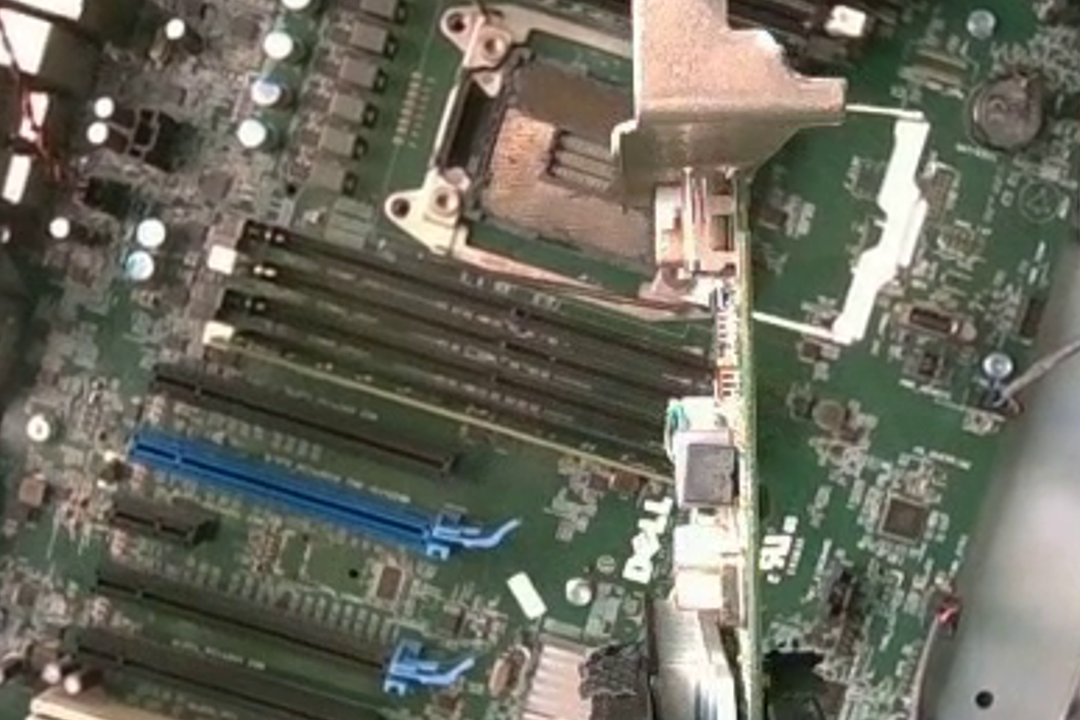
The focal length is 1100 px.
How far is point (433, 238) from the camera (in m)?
0.319
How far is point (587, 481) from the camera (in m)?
0.324
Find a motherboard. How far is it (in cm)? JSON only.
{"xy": [400, 400], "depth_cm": 31.9}
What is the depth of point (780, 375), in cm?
32.5
